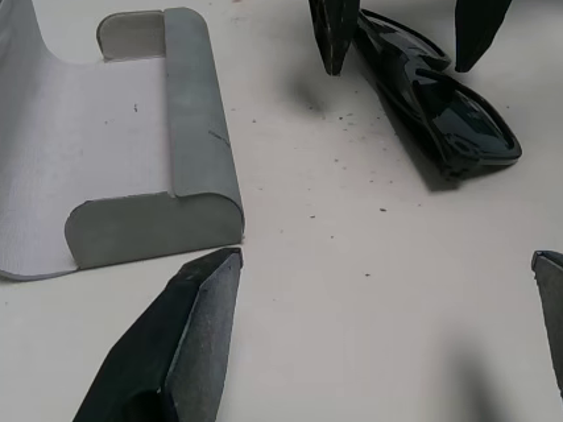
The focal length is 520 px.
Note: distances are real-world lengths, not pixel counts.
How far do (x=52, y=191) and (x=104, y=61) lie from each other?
4.15 inches

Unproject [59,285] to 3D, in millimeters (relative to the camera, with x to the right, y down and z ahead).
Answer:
(-71, 24, 176)

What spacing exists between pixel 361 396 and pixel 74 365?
82 mm

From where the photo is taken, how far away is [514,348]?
5.73 inches

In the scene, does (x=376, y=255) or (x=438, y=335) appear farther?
(x=376, y=255)

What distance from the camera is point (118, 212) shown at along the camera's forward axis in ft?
0.56

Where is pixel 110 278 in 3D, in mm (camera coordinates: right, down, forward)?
(-56, 22, 177)

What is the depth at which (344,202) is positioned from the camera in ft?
0.64

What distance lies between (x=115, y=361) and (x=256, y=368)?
72 millimetres

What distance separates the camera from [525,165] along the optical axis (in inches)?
8.11

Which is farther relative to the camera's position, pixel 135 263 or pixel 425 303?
pixel 135 263

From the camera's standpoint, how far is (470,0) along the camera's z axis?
0.23m

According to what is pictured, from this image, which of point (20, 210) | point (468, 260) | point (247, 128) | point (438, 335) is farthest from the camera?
point (247, 128)

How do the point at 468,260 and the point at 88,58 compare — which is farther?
the point at 88,58

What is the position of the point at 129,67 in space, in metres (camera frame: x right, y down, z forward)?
(-0.078, -0.074, 0.278)

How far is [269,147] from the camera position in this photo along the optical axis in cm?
22.4

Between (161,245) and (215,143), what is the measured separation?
4.2cm

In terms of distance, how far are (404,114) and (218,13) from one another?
0.16 meters

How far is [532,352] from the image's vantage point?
0.472ft

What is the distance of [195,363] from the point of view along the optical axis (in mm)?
91

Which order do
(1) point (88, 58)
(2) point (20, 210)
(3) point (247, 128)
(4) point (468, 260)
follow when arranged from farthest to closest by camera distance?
(1) point (88, 58) > (3) point (247, 128) > (2) point (20, 210) > (4) point (468, 260)

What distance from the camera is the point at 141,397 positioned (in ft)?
0.25
